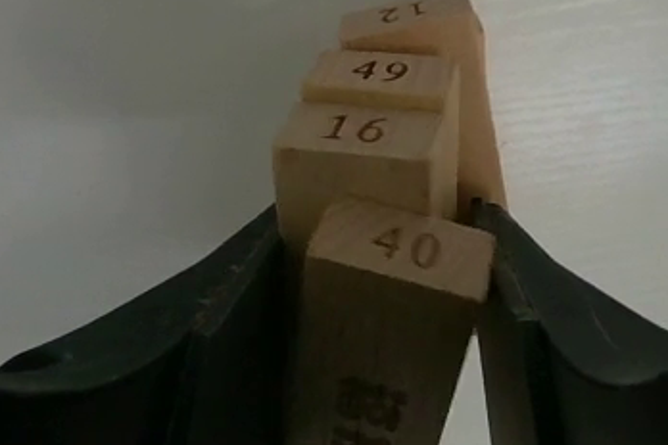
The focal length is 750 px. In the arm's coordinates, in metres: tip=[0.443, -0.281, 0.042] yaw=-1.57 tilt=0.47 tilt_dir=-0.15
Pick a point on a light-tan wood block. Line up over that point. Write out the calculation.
Light-tan wood block: pixel (348, 77)
Where the gripper would land: (384, 215)
Error right in the image ≈ -0.005 m
Error up in the image ≈ 0.035 m
Image right, in the arm's axes = (cos(yaw), sin(yaw)) = (cos(-1.57), sin(-1.57)) = (0.001, -1.000)
Image up, in the arm's axes = (-sin(yaw), cos(yaw)) = (1.000, 0.001)
Move = error right · image right + error up · image up = -0.005 · (0.001, -1.000) + 0.035 · (1.000, 0.001) = (0.035, 0.005) m
Target = tip + move = (0.443, -0.281) + (0.035, 0.005) = (0.478, -0.276) m
Distance to move = √(0.035² + 0.005²) = 0.035 m
Lined up already (within 0.02 m)? 0.035 ≥ 0.02, so no
